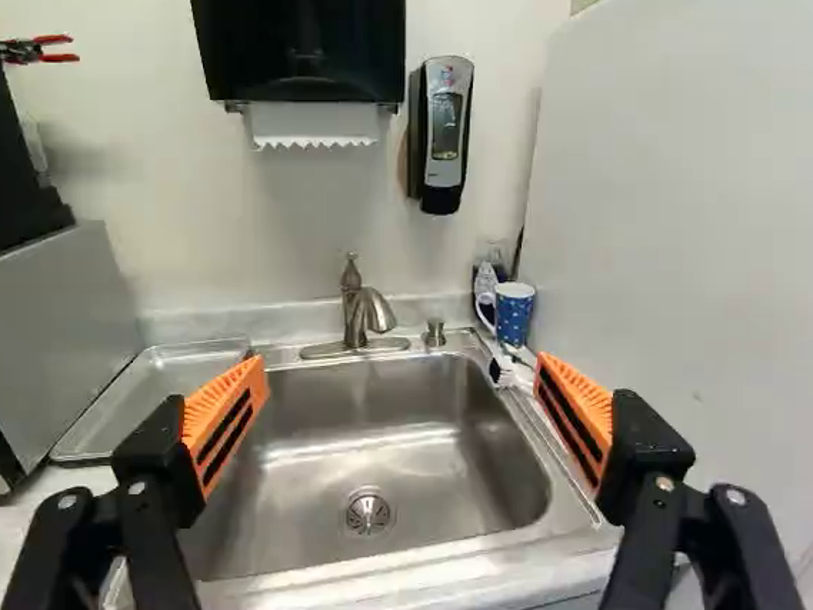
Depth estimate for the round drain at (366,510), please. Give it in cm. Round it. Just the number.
68
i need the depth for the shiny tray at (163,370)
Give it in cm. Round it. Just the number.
75
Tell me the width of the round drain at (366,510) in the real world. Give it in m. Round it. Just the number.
0.09
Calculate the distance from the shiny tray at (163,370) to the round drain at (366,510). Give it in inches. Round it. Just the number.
21
